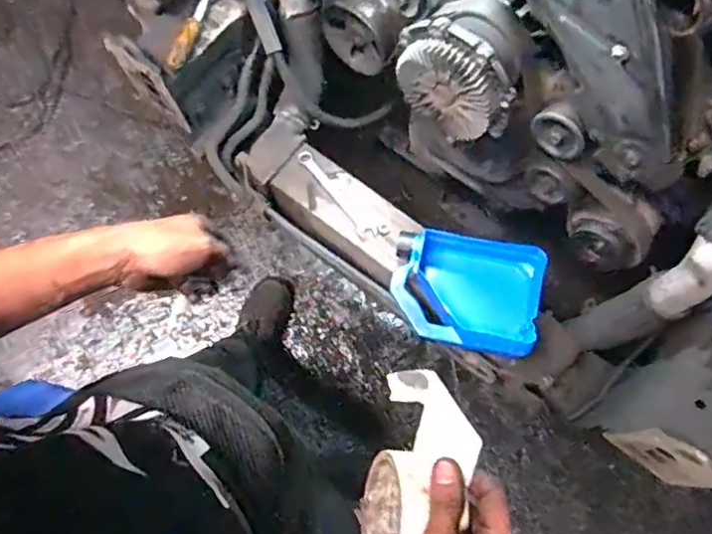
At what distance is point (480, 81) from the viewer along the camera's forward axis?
0.691 m

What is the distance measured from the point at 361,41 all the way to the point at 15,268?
2.101 feet

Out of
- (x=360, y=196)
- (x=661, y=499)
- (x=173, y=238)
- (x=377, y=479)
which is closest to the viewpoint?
(x=377, y=479)

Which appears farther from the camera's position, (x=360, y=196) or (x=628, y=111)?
(x=360, y=196)

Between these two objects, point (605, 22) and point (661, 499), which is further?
point (661, 499)

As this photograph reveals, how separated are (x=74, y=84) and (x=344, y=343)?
1.012 meters

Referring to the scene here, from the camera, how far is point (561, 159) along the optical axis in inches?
31.76

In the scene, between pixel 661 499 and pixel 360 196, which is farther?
pixel 661 499

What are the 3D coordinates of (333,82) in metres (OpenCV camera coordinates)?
(-0.038, -0.313, 1.041)

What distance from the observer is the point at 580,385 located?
1023 millimetres

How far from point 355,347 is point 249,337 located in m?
0.264

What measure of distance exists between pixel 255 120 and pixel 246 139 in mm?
37

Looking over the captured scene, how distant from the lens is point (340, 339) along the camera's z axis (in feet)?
4.827

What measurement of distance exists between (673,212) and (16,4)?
1.822 m

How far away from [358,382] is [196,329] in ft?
1.375

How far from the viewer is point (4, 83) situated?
1.683 meters

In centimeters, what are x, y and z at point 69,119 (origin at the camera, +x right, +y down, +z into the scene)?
(-77.0, -39.2, 165.8)

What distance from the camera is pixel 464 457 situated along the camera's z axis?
1.306 feet

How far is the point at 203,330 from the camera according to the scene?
148.1 cm

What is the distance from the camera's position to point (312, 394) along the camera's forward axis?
1462 mm

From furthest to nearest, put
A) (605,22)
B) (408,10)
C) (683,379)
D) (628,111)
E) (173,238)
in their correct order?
(683,379)
(408,10)
(628,111)
(605,22)
(173,238)

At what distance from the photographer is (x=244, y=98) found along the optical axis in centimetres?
108.0

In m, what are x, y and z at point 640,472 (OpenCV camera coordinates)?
(0.660, 0.477, 1.346)
